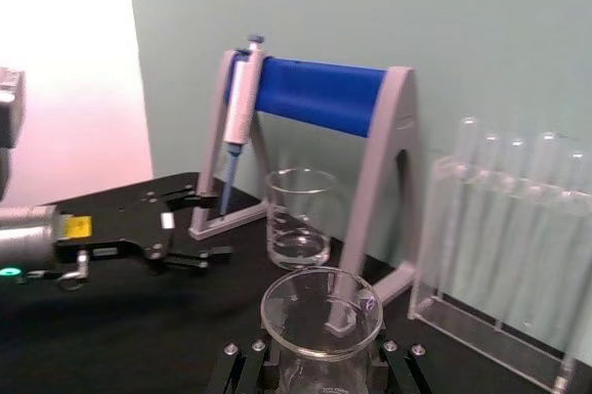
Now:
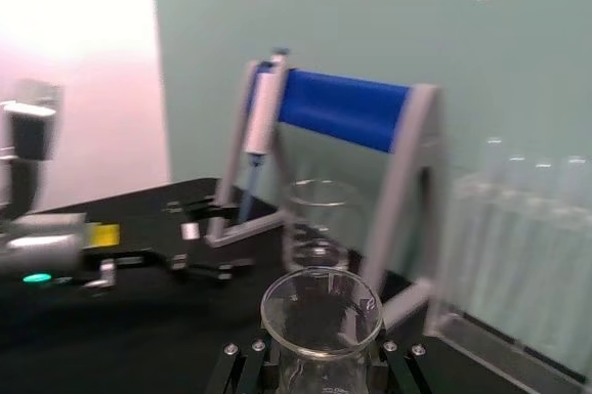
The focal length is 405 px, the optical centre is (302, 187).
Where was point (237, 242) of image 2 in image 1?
[220, 233]
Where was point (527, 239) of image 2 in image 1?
[505, 219]
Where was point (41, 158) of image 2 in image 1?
[6, 146]
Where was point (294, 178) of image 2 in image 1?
[275, 168]
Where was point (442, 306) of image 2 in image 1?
[425, 290]
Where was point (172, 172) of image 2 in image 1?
[154, 168]
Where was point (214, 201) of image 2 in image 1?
[193, 190]
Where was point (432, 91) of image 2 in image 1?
[408, 73]
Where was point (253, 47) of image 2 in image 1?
[231, 38]
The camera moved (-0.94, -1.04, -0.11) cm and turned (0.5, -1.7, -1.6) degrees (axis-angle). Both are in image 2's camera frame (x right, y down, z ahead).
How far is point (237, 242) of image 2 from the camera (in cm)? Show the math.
In image 1: (220, 233)
Lens distortion: small
With the camera's turn undone = (220, 233) rotated by (-0.5, 1.7, 1.6) degrees = (231, 234)
Shift in y = 234 − 242 = -8 px, too small to triangulate
Depth by eye ≈ 62.5 cm
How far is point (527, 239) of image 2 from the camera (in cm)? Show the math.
In image 1: (505, 219)
Lens distortion: small
With the camera's turn undone = (505, 219) rotated by (-0.5, 1.7, 1.6) degrees = (519, 229)
Shift in y = 229 − 239 = -10 px
Pixels from centre = 229 − 187 = 42 px
Depth = (focal length × move down − pixels from centre × move ahead) ÷ shift = (405 × (-1.04) − 42 × (-0.11)) ÷ (-10) = (-421.2 − (-4.62)) ÷ (-10) = -416.58 ÷ (-10) = 41.7 cm
